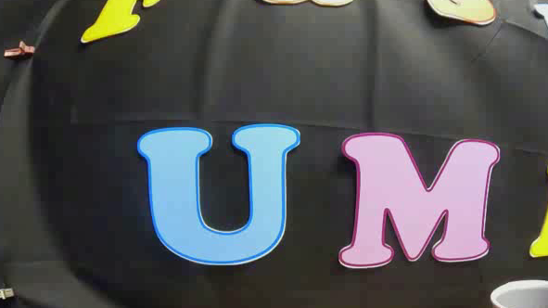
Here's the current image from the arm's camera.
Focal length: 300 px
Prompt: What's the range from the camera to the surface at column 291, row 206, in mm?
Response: It's about 539 mm away.

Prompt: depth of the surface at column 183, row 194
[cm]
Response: Depth: 55.1 cm.

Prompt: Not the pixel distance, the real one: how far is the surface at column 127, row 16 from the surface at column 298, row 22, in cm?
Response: About 43.8 cm.

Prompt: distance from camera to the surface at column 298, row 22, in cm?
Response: Around 56.0 cm.

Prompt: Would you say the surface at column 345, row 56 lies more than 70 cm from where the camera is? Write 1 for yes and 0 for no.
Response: 0

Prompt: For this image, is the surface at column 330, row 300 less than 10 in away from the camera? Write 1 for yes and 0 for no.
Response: 0

